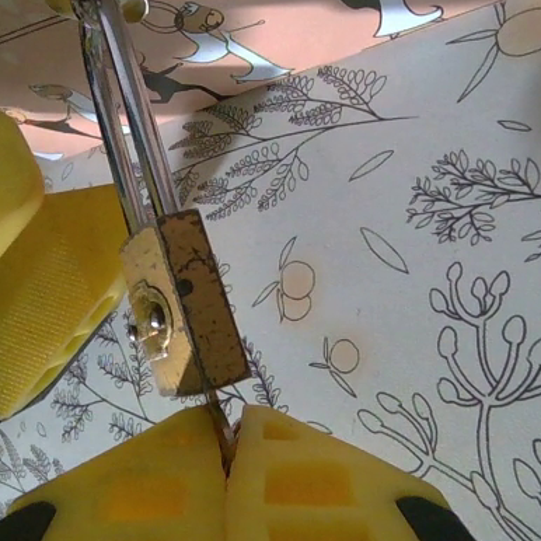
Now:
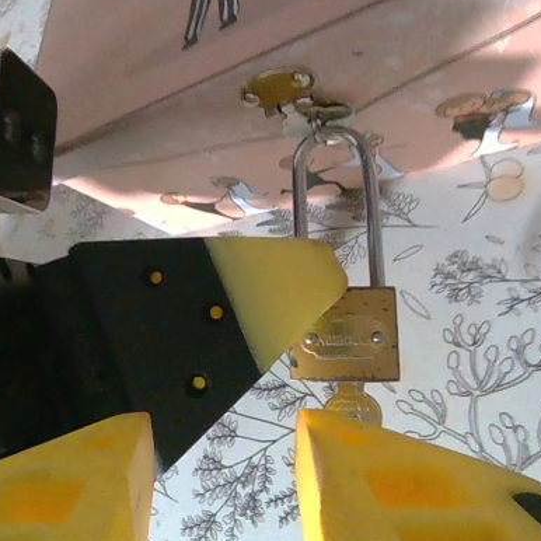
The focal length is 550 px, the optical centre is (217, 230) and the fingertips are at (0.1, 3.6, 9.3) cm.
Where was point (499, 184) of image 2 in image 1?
[521, 26]
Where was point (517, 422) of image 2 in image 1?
out of view
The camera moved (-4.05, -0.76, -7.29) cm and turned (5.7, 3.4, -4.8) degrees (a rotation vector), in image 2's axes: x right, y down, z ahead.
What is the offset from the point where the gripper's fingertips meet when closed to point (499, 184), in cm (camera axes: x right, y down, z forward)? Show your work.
In image 1: (521, 26)
Lens distortion: small
Corrected for the turn = (521, 26) rotated by (-5.7, -3.4, 4.8) degrees = (485, 114)
Shift in y = 114 - 184 = -70 px
Pixels from centre = 114 - 230 = -116 px
Depth = (focal length * move down - pixels from centre * move ahead) / shift = (550 * (-0.76) - (-116) * (-7.29)) / (-70) = (-418 - 845.64) / (-70) = -1263.64 / (-70) = 18.1 cm
Right of the camera = (x - centre x) * depth / focal length = (499 - 217) * 18.1 / 550 = 9.3 cm
Down from the camera = (y - centre y) * depth / focal length = (184 - 230) * 18.1 / 550 = -1.5 cm
Offset = (right, down, depth) - fingertips = (9.3, -1.5, 18.1) - (0.1, 3.6, 9.3) = (9.2, -5.1, 8.8) cm
Is that point where the fingertips would close? no
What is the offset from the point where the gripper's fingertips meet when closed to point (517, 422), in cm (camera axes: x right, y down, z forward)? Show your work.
In image 1: out of view, so can't triangulate
Depth ≈ 15.4 cm
Right of the camera = (x - centre x) * depth / focal length = (517 - 217) * 15.4 / 550 = 8.4 cm
Down from the camera = (y - centre y) * depth / focal length = (422 - 230) * 15.4 / 550 = 5.4 cm
Offset = (right, down, depth) - fingertips = (8.4, 5.4, 15.4) - (0.1, 3.6, 9.3) = (8.3, 1.8, 6.1) cm
Is that point where the fingertips would close? no
